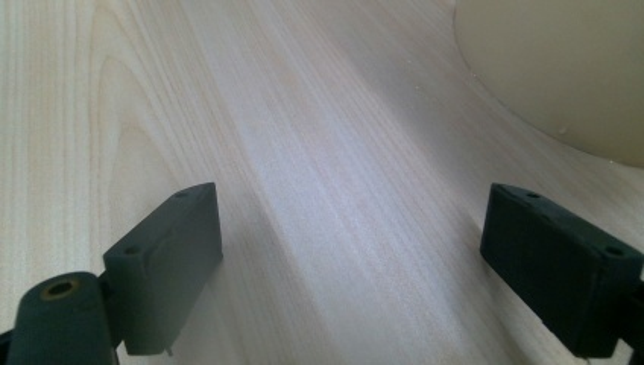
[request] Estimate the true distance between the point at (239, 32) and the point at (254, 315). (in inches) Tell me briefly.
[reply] About 4.8 inches, straight-line.
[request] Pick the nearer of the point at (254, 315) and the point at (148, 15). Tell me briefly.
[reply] The point at (254, 315), it seems.
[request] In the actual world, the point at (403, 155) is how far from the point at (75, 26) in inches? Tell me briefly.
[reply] Somewhere around 6.4 inches.
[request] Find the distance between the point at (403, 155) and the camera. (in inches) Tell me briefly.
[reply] The camera is 4.7 inches from the point at (403, 155).
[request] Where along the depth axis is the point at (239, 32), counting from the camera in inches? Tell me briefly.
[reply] 6.0 inches or so.
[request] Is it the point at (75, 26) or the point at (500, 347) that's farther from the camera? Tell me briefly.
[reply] Looks like the point at (75, 26).
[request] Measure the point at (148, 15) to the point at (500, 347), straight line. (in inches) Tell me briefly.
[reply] About 7.7 inches, straight-line.
